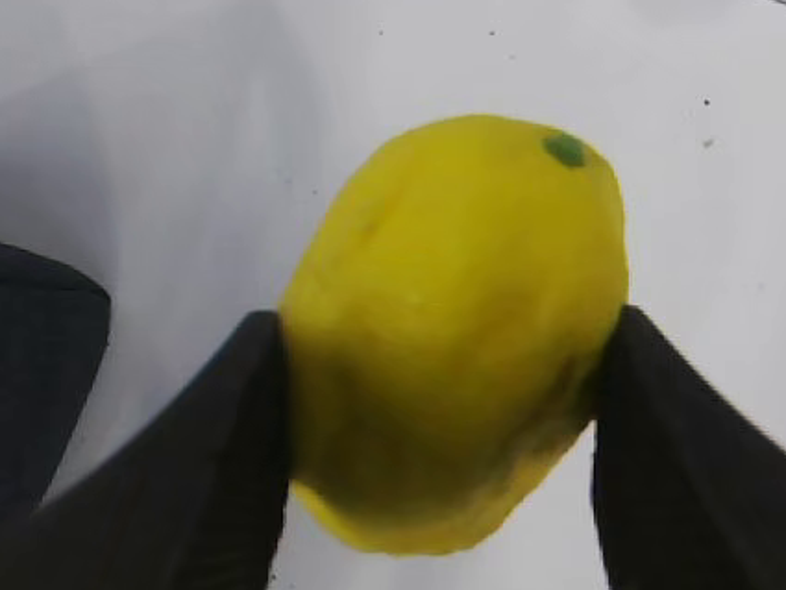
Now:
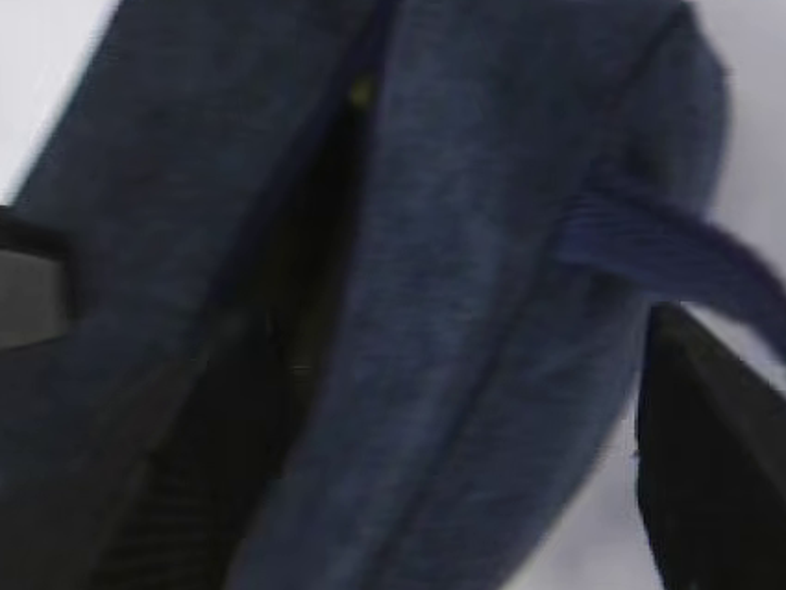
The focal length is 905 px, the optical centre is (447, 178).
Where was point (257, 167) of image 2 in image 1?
out of view
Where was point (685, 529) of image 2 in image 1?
on the gripper
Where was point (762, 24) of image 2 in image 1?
[231, 192]
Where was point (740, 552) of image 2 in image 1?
on the gripper
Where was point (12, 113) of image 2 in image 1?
out of view
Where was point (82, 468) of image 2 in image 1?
on the gripper
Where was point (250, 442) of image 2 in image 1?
on the gripper
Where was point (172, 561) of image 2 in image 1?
on the gripper
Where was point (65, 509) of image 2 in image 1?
on the gripper
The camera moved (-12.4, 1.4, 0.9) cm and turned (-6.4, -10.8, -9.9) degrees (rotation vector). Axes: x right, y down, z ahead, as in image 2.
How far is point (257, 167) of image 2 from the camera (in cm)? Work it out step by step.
Match in image 1: out of view, so can't triangulate
Depth ≈ 16.4 cm
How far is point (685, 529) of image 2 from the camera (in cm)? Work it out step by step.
Match in image 1: it moves with the camera, so can't triangulate
Depth ≈ 10.3 cm
